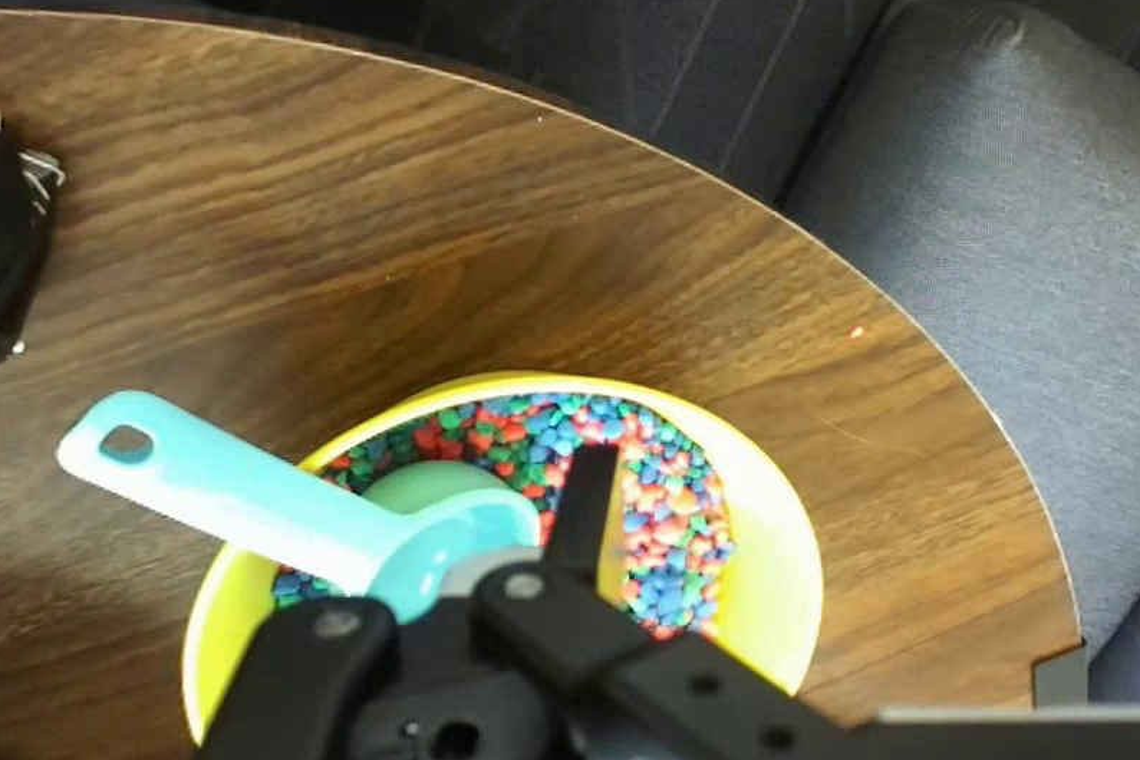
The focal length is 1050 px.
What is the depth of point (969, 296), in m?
1.24
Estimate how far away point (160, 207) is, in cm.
27.9
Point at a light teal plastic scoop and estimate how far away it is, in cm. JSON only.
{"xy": [141, 447], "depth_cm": 22.3}
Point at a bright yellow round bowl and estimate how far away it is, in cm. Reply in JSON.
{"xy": [767, 619], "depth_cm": 33.6}
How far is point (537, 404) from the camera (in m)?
0.30
